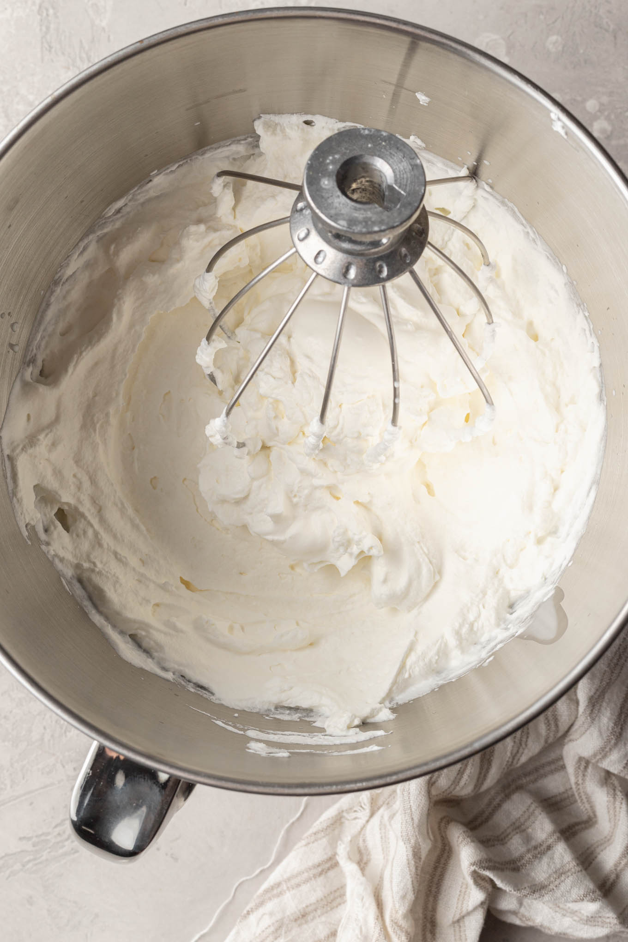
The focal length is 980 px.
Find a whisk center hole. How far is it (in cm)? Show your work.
Pixel: (367, 181)
Edge pixels: (340, 165), (398, 200)
Size in pixels = √((398 - 340)² + (200 - 165)²) = 68 px
Actual size ≈ 1.9 cm
Distance from the camera = focal length · actual size / size in pixels = 980 · 1.9 / 68 = 27.4 cm
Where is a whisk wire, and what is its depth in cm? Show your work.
Pixel: (269, 345)
Edge pixels: (226, 416), (315, 271)
Size in pixels = √((315 - 226)² + (416 - 271)²) = 170 px
Actual size ≈ 5.4 cm
Distance from the camera = focal length · actual size / size in pixels = 980 · 5.4 / 170 = 31.1 cm
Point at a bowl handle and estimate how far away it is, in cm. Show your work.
Pixel: (123, 804)
Edge pixels: (69, 813), (191, 791)
Size in pixels = √((191 - 69)² + (813 - 791)²) = 124 px
Actual size ≈ 4.3 cm
Distance from the camera = focal length · actual size / size in pixels = 980 · 4.3 / 124 = 34.0 cm
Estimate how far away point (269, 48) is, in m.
0.334
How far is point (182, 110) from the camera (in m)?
0.350
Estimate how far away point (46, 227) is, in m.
0.349
